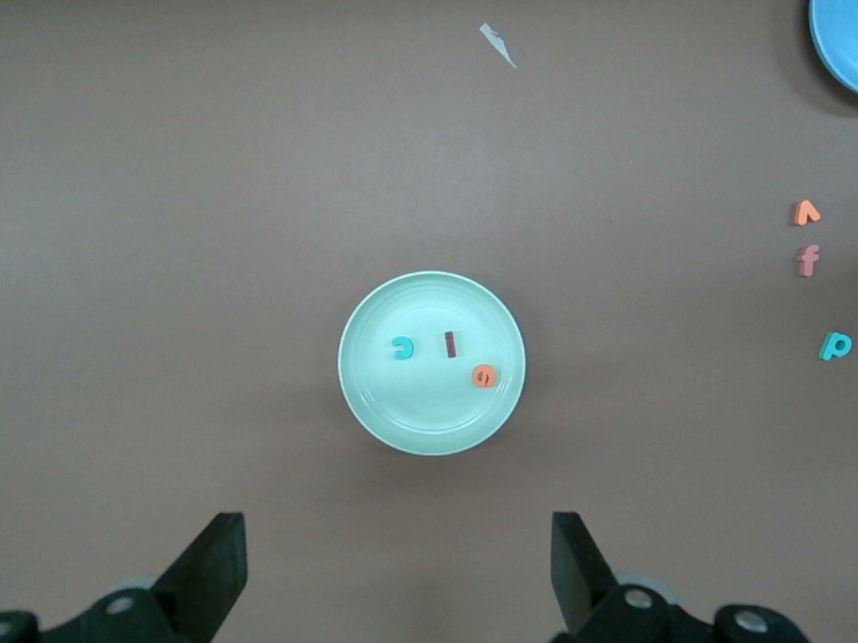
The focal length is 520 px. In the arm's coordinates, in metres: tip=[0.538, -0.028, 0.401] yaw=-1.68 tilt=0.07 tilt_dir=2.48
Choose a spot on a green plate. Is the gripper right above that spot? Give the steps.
Green plate: at (404, 415)
Spot straight below the gripper: (437, 330)
Error right in the picture ≈ -0.038 m
Error up in the picture ≈ -0.094 m
Picture right, in the arm's axes = (cos(yaw), sin(yaw)) = (cos(-1.68), sin(-1.68)) = (-0.109, -0.994)
Picture up, in the arm's axes = (-sin(yaw), cos(yaw)) = (0.994, -0.109)
Move = error right * picture right + error up * picture up = -0.038 * (-0.109, -0.994) + (-0.094) * (0.994, -0.109) = (-0.089, 0.048) m
Goal = tip + move = (0.538, -0.028) + (-0.089, 0.048) = (0.449, 0.020) m
Length of the move = sqrt((-0.089)^2 + 0.048^2) = 0.101 m
Lined up (within 0.02 m)? 0.101 >= 0.02, so no
